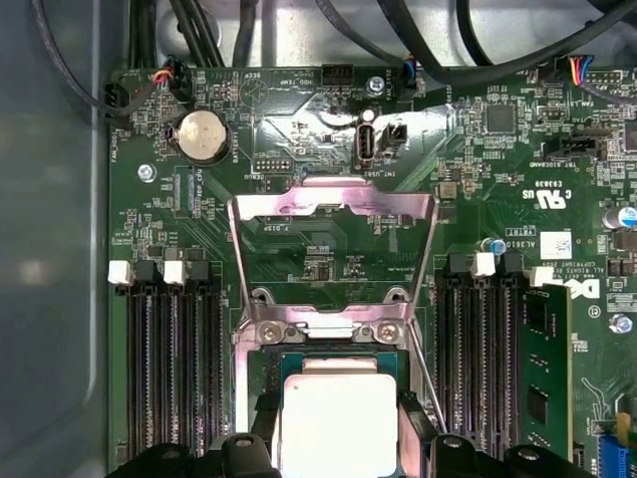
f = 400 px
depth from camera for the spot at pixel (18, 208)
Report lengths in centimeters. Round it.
Approximately 12 centimetres.
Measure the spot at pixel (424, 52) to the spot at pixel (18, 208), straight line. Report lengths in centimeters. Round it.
It's about 14 centimetres.
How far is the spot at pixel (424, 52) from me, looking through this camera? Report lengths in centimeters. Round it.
14 centimetres or so.
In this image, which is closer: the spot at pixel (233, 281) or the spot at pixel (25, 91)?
The spot at pixel (25, 91) is the nearer one.
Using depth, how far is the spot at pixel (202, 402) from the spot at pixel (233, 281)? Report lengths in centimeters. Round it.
Straight line: 5 centimetres.
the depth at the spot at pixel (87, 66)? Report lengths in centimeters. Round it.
The depth is 15 centimetres.
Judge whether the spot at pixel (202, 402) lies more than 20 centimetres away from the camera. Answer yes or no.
No.
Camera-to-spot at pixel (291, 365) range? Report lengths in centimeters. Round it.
Depth: 15 centimetres.
